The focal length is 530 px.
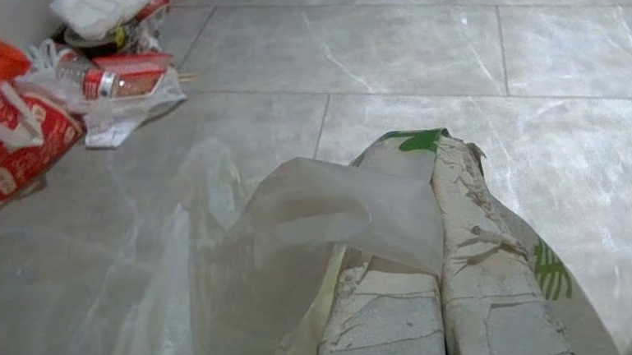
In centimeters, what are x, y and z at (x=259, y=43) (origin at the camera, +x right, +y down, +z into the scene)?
(-14.5, -35.3, 144.4)

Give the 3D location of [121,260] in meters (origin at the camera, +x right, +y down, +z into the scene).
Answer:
(-0.342, 0.147, 0.991)

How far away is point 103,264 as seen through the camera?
3.250 ft

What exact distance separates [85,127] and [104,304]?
479 mm

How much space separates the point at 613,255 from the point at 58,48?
4.436 ft

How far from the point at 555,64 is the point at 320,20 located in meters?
0.641

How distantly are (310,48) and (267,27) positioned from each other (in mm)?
167

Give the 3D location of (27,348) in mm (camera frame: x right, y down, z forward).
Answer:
(-451, 270, 893)

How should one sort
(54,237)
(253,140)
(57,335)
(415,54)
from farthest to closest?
1. (415,54)
2. (253,140)
3. (54,237)
4. (57,335)

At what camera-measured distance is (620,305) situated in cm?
78.4

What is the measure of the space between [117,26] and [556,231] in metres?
1.116

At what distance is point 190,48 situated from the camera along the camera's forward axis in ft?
4.801

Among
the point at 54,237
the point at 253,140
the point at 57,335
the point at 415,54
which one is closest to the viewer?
the point at 57,335

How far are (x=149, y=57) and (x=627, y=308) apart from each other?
1.143 m

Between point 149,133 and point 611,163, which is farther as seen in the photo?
point 149,133

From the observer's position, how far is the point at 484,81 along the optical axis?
121.3 cm

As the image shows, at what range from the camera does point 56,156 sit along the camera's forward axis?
3.932 ft

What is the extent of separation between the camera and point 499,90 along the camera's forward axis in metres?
1.182

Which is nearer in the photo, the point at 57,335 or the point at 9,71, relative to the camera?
the point at 57,335

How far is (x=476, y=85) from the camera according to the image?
1207 mm

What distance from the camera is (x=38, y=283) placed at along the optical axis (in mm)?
982

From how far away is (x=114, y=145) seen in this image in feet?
3.988

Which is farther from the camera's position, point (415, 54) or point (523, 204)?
point (415, 54)
